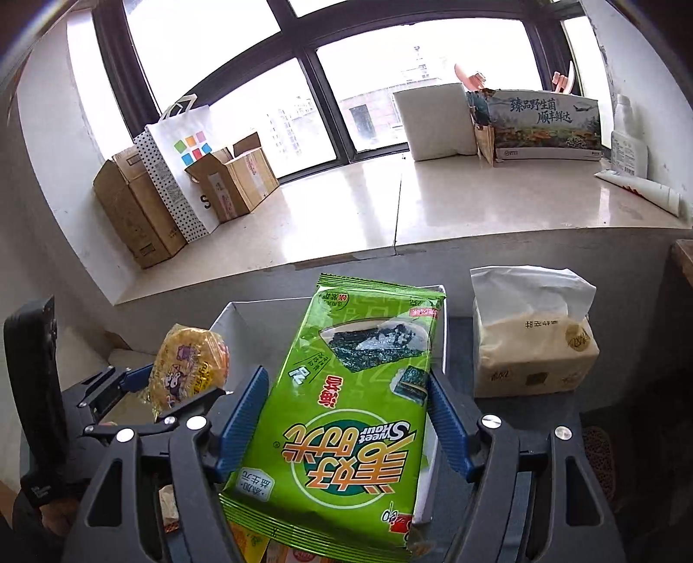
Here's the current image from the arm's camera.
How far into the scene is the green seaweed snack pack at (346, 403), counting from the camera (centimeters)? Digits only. 10.1
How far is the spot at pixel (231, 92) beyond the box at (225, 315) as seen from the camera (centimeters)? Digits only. 30.0
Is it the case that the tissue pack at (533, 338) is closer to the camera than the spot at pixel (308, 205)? yep
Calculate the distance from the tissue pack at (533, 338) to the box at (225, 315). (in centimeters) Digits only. 37.6
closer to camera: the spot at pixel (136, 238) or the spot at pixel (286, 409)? spot at pixel (286, 409)
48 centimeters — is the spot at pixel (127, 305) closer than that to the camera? nope
